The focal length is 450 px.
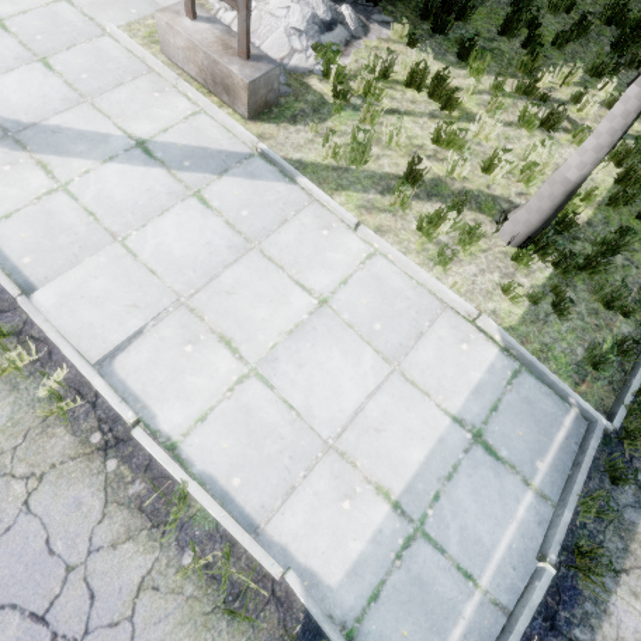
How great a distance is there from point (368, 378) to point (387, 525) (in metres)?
1.25

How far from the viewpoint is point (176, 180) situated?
16.9 feet

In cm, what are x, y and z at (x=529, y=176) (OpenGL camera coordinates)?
(284, 197, -587)

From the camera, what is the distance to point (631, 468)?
180 inches

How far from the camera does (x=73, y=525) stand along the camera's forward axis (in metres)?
3.70

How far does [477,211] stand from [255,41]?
410 cm

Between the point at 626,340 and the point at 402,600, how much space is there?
3.51 meters

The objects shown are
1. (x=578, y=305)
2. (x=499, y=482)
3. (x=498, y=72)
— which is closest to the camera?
(x=499, y=482)

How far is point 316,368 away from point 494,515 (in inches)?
79.9

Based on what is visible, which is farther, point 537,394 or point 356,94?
point 356,94

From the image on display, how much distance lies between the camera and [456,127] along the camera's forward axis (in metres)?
6.28

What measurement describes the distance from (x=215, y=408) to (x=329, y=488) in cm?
122

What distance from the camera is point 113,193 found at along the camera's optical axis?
16.3 feet

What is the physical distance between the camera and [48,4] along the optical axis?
6.08 m

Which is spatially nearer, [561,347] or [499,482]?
[499,482]

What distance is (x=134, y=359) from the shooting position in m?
4.27

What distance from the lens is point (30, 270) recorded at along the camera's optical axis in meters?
4.46

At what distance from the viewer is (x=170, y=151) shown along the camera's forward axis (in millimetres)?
5324

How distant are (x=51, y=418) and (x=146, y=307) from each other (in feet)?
3.98

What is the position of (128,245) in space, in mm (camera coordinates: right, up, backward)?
(-2025, 816, -4729)

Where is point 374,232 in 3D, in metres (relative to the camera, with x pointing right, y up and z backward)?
(0.65, 1.07, -5.28)

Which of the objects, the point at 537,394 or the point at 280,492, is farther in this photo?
the point at 537,394

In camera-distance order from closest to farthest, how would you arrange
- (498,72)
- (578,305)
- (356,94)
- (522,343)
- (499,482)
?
(499,482)
(522,343)
(578,305)
(356,94)
(498,72)
